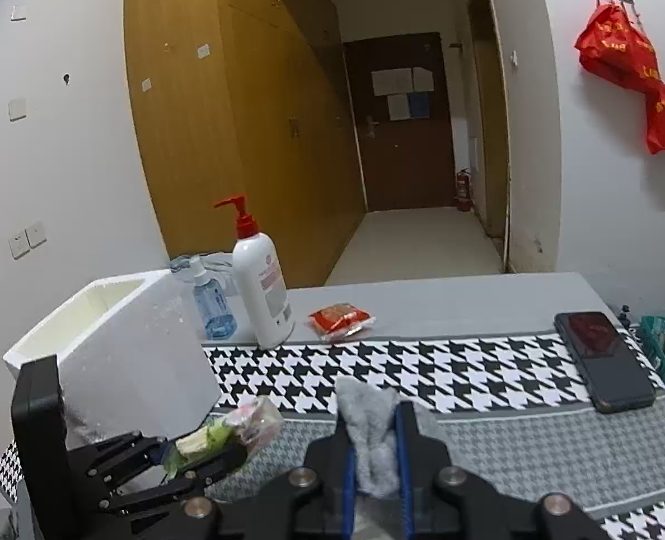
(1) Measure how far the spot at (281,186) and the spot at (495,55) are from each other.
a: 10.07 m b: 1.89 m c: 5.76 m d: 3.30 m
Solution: b
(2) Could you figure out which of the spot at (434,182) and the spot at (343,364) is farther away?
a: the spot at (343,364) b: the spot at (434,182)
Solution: b
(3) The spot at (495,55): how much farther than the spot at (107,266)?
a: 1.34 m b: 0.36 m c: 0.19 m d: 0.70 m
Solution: d
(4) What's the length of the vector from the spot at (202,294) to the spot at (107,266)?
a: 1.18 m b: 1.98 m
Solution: a
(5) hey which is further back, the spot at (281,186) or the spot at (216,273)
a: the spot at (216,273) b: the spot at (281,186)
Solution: b
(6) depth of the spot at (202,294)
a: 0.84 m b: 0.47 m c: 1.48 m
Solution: b
